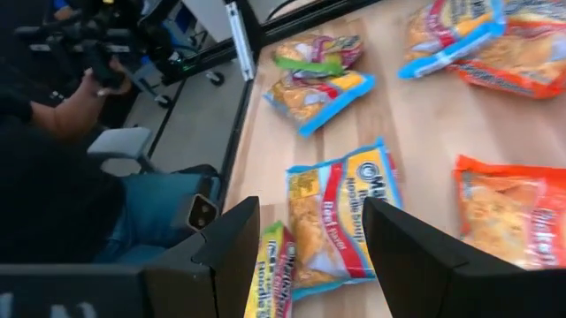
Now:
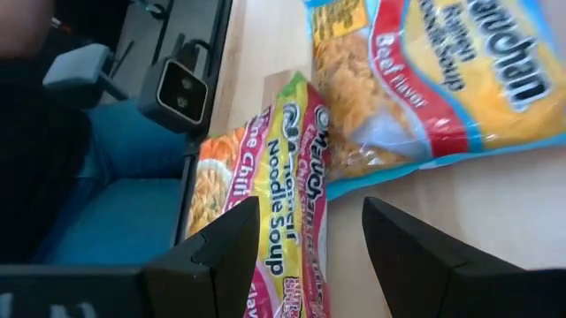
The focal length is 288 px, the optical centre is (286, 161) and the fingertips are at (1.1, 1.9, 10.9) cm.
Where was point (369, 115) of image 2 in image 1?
[316, 251]
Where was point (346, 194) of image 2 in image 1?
[303, 298]
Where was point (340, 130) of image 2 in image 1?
[300, 258]
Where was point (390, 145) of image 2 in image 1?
[326, 270]
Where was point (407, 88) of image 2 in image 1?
[336, 238]
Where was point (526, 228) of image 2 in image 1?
out of view
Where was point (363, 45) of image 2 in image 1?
[316, 205]
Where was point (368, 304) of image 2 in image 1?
out of view
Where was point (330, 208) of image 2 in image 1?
[293, 306]
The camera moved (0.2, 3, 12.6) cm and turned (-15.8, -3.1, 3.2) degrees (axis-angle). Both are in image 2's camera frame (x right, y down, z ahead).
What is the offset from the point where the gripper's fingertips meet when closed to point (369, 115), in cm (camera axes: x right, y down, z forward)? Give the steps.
Match in image 1: (316, 251)
Lens distortion: small
Without the rotation = (316, 251) rotated by (15.8, 3.1, -3.2) degrees = (333, 167)
Shift in y = 167 - 115 = 52 px
Pixels from centre = 167 - 161 = 6 px
Depth = (focal length · move down - pixels from centre · move ahead) / shift = (288 · 3 - 6 · 12.6) / 52 = (864 - 75.6) / 52 = 788.4 / 52 = 15.2 cm
Right of the camera = (x - centre x) · depth / focal length = (369 - 286) · 15.2 / 288 = 4.4 cm
Down from the camera = (y - centre y) · depth / focal length = (115 - 161) · 15.2 / 288 = -2.4 cm
From the fingertips = (right, down, depth) - fingertips = (4.4, -2.4, 15.2) - (1.1, 1.9, 10.9) = (3.3, -4.3, 4.3) cm
Would closing now pinch that exact spot? no
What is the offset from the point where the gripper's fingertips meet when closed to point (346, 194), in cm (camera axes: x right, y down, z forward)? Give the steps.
Match in image 1: (303, 298)
Lens distortion: small
Without the rotation = (303, 298) rotated by (15.8, 3.1, -3.2) degrees = (322, 209)
Shift in x = 322 - 346 = -24 px
Pixels from centre = 322 - 286 = 36 px
Depth = (focal length · move right - pixels from centre · move ahead) / shift = (288 · 0.2 - 36 · 12.6) / (-24) = (57.6 - 453.6) / (-24) = -396 / (-24) = 16.5 cm
Right of the camera = (x - centre x) · depth / focal length = (346 - 286) · 16.5 / 288 = 3.4 cm
Down from the camera = (y - centre y) · depth / focal length = (194 - 161) · 16.5 / 288 = 1.9 cm
From the fingertips = (right, down, depth) - fingertips = (3.4, 1.9, 16.5) - (1.1, 1.9, 10.9) = (2.3, 0.0, 5.6) cm
Would closing now pinch that exact spot? no
